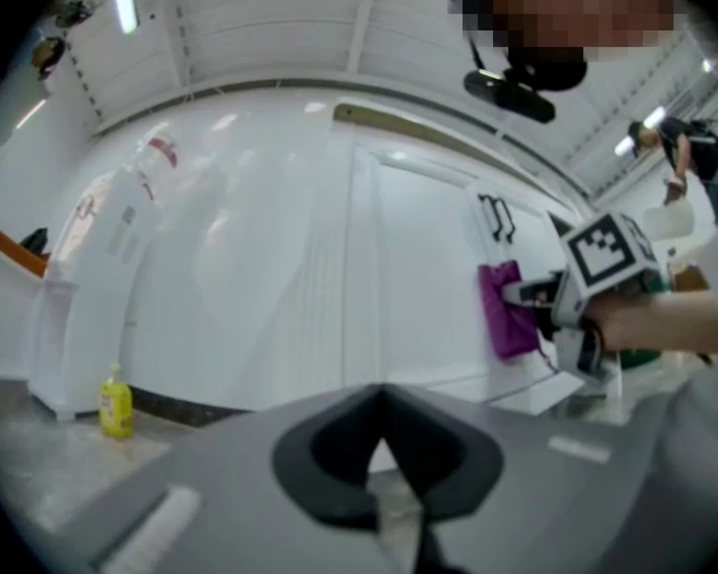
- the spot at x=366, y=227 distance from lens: 25 centimeters
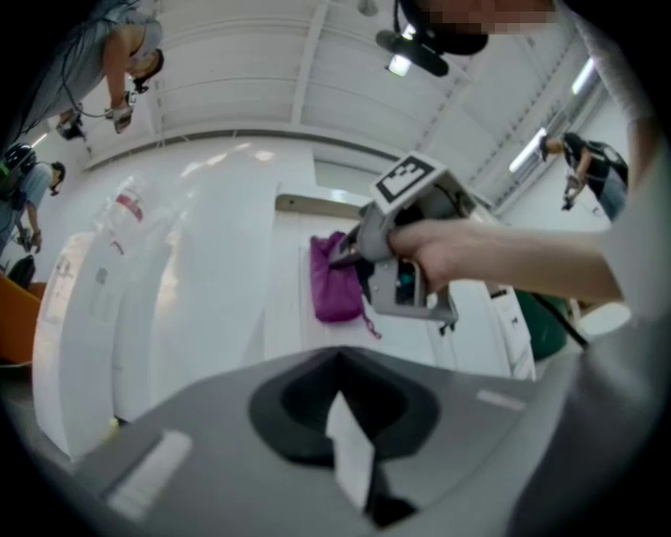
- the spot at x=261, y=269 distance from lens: 73 centimeters
